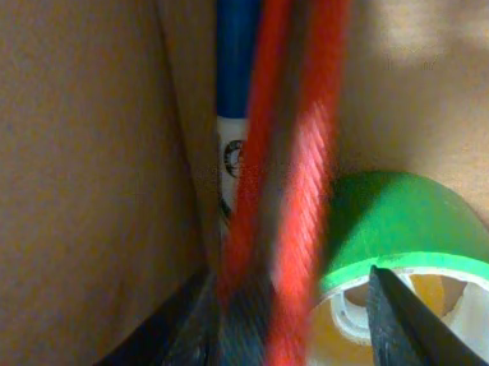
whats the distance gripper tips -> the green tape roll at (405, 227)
Something like 38 millimeters.
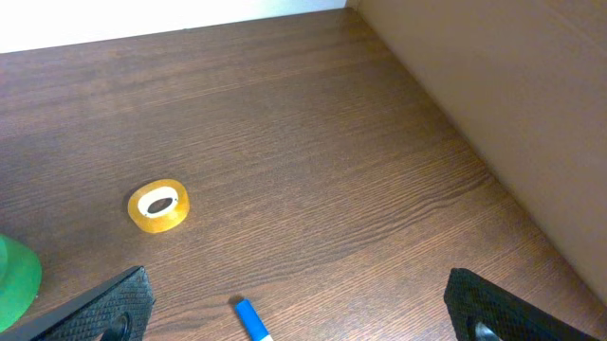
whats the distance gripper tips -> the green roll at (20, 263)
Something like 292 millimeters.
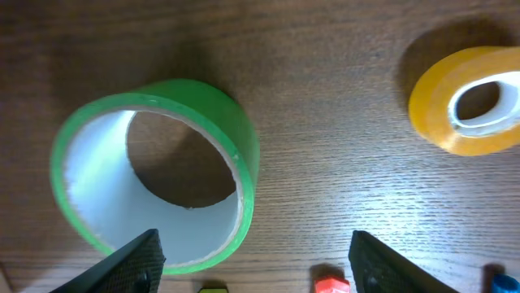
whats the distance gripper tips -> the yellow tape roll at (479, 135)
Something like 121 millimeters.
